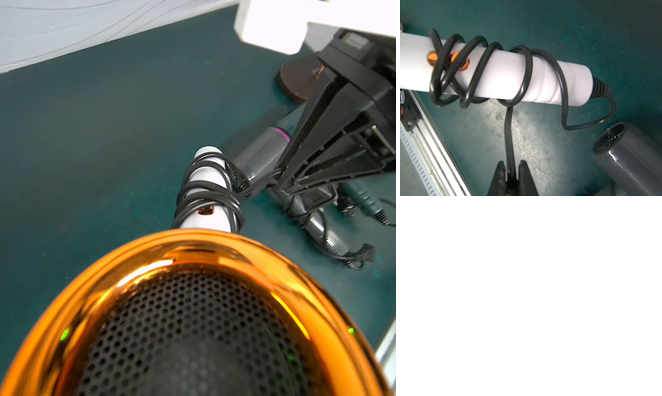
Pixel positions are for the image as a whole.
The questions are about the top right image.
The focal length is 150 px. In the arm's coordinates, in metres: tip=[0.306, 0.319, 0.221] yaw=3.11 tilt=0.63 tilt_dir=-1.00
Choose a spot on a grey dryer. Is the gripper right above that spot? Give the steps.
Grey dryer: pixel (650, 162)
Going straight down, the gripper lands at: (551, 119)
Offset right in the picture ≈ 0.126 m
Offset up in the picture ≈ -0.034 m
Picture right, in the arm's axes = (cos(yaw), sin(yaw)) = (cos(3.11), sin(3.11)) = (-1.000, 0.032)
Picture up, in the arm's axes = (-sin(yaw), cos(yaw)) = (-0.032, -1.000)
Move = offset right × picture right + offset up × picture up = 0.126 × (-1.000, 0.032) + (-0.034) × (-0.032, -1.000) = (-0.125, 0.038) m
New position = tip + move = (0.306, 0.319) + (-0.125, 0.038) = (0.181, 0.357) m
Length of the move = √((-0.125)² + 0.038²) = 0.131 m
Lined up (within 0.02 m)? 0.131 ≥ 0.02, so no
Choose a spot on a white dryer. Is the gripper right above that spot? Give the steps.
White dryer: pixel (499, 72)
Going straight down, the gripper lands at: (551, 119)
Offset right in the picture ≈ -0.008 m
Offset up in the picture ≈ 0.059 m
Picture right, in the arm's axes = (cos(yaw), sin(yaw)) = (cos(3.11), sin(3.11)) = (-1.000, 0.032)
Picture up, in the arm's axes = (-sin(yaw), cos(yaw)) = (-0.032, -1.000)
Move = offset right × picture right + offset up × picture up = -0.008 × (-1.000, 0.032) + 0.059 × (-0.032, -1.000) = (0.006, -0.059) m
New position = tip + move = (0.306, 0.319) + (0.006, -0.059) = (0.312, 0.260) m
Length of the move = √(0.006² + (-0.059)²) = 0.059 m
Lined up (within 0.02 m)? 0.059 ≥ 0.02, so no
